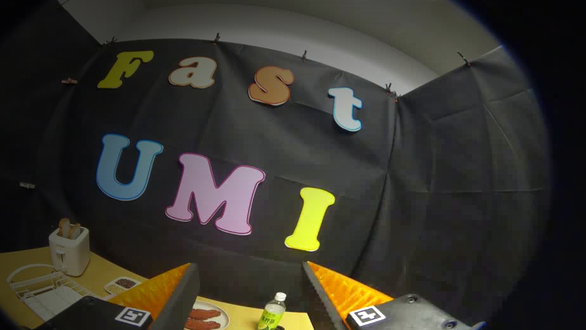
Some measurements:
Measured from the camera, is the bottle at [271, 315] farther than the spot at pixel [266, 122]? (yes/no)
No.

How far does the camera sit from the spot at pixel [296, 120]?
88.1 cm.

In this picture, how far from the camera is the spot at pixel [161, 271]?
60.8 cm.

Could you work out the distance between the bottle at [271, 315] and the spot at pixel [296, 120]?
82.4 cm.

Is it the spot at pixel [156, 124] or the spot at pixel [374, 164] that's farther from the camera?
The spot at pixel [374, 164].

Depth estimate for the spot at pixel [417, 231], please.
72.6 cm.

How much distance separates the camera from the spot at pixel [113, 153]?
64.3 cm.

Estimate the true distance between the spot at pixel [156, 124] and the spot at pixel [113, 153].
24.9 cm.

